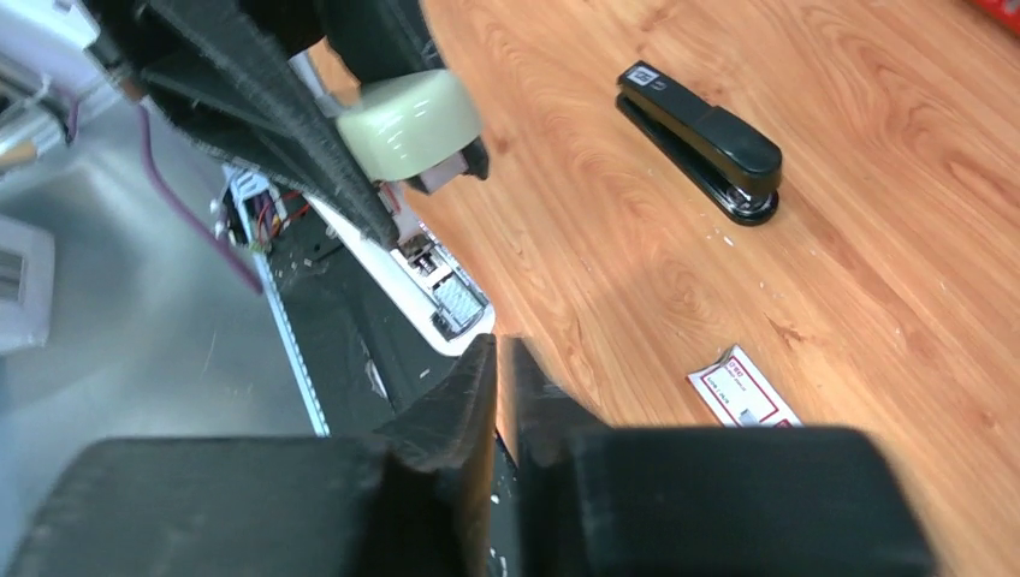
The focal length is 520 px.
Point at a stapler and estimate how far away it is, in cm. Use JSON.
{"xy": [713, 144], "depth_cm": 33.2}
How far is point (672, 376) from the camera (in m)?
0.351
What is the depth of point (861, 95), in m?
0.370
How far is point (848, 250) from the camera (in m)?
0.343
